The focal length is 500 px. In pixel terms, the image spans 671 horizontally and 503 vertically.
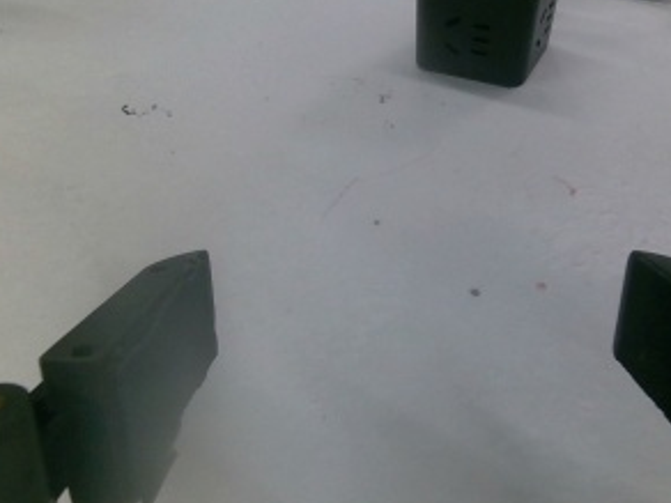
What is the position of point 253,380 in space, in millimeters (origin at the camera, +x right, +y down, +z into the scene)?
(-23, 37, 148)

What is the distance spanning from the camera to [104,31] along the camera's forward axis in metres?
0.333

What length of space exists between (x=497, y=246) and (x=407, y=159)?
59 mm

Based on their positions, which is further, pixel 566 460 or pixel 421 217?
pixel 421 217

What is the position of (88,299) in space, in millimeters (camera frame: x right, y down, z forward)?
(-84, 16, 176)

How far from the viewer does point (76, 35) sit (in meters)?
0.331

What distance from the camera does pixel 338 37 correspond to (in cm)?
29.4

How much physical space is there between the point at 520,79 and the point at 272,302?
0.164 meters

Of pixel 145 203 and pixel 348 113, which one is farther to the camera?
pixel 348 113

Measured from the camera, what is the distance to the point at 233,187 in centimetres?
20.9

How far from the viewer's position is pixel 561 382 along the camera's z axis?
0.444 feet

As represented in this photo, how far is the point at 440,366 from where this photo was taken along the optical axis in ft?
0.471

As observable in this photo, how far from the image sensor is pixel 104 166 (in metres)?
0.228

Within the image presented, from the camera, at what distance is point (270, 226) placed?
191 millimetres

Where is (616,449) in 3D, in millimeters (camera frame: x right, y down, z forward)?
(71, 50, 122)

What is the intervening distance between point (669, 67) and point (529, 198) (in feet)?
0.427

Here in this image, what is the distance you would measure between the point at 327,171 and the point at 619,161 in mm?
119

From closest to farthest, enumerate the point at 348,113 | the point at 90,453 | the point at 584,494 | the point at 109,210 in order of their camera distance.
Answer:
the point at 90,453, the point at 584,494, the point at 109,210, the point at 348,113

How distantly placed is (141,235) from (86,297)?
0.031 metres

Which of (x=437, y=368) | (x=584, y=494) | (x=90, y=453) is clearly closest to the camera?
(x=90, y=453)

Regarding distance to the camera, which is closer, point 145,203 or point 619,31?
point 145,203

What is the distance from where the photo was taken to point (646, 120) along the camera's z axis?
21.0cm

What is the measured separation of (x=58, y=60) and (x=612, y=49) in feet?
1.045
